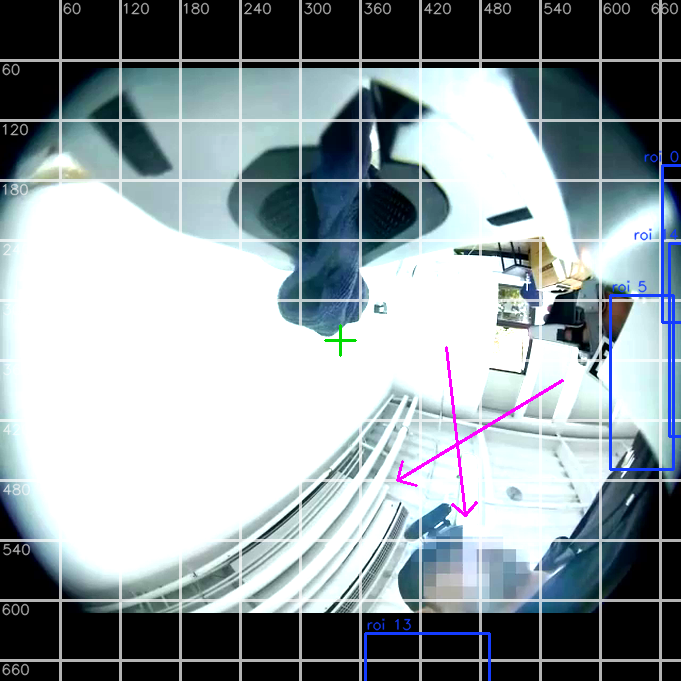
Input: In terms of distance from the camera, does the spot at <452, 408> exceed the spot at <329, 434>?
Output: yes
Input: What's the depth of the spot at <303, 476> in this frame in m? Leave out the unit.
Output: 1.04
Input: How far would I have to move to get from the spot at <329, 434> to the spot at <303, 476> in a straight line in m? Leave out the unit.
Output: 0.40
